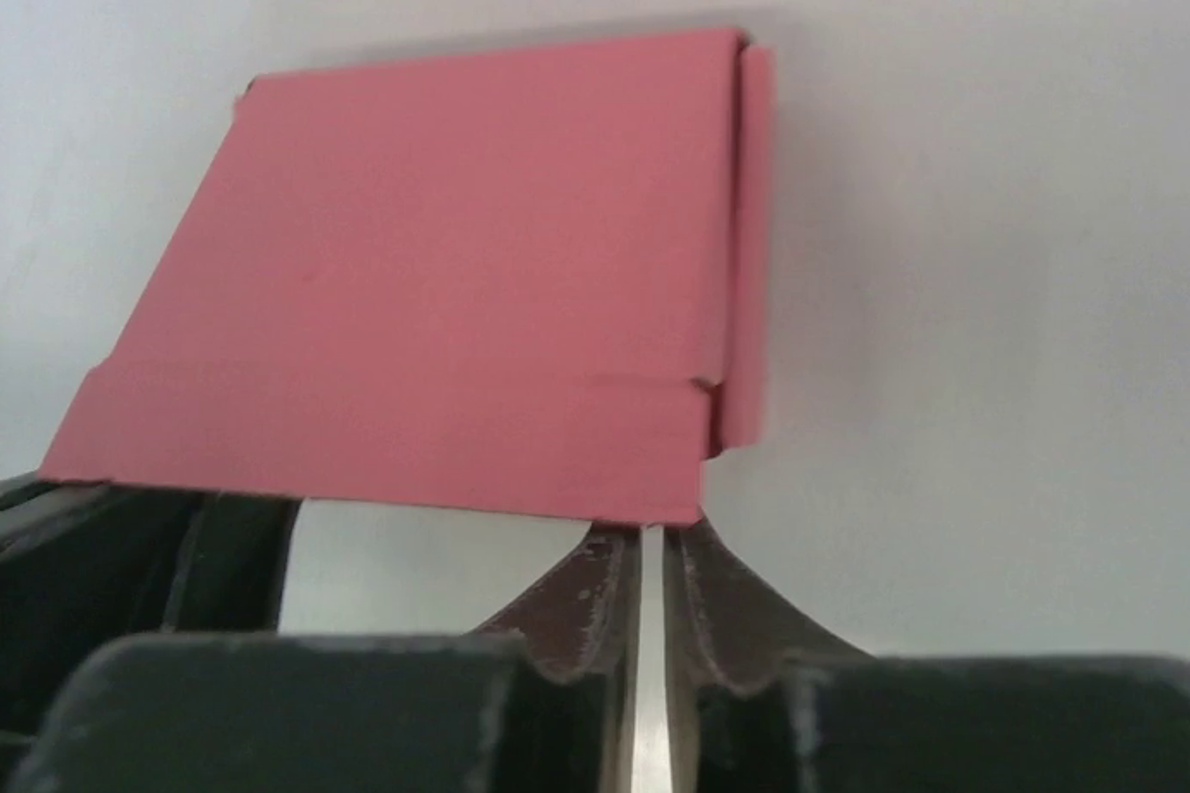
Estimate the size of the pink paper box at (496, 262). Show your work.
Real size ≈ 13.0 cm
Edge pixels: (173, 238), (763, 282)
Apparent size = √((763 - 173)² + (282 - 238)²) = 592 px
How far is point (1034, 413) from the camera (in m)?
0.157
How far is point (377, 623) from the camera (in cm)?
20.6
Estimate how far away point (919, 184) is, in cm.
16.2
